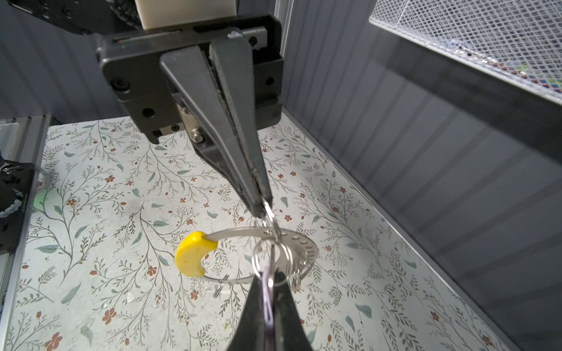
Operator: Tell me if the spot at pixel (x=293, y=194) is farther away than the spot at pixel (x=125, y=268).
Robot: yes
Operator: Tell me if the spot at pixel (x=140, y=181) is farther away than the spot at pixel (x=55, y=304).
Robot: yes
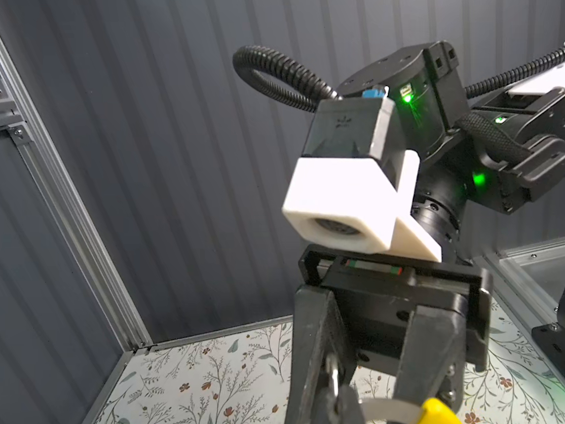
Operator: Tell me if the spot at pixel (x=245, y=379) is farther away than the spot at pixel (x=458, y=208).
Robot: yes
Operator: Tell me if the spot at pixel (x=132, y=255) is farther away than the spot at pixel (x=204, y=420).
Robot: yes
